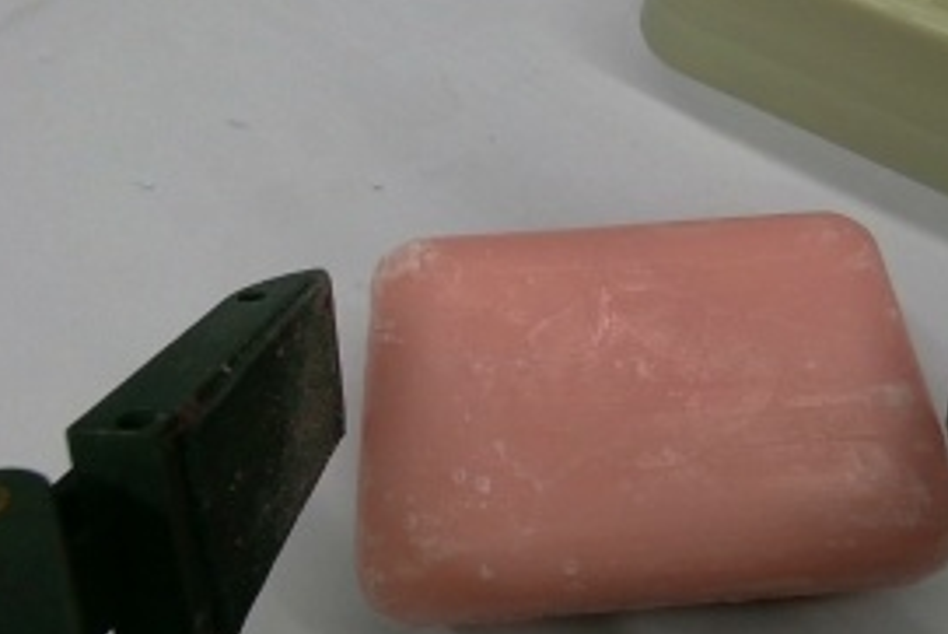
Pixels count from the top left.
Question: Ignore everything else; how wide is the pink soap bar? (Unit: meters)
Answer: Roughly 0.071 m.

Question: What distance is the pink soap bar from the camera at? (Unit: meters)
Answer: Roughly 0.096 m.

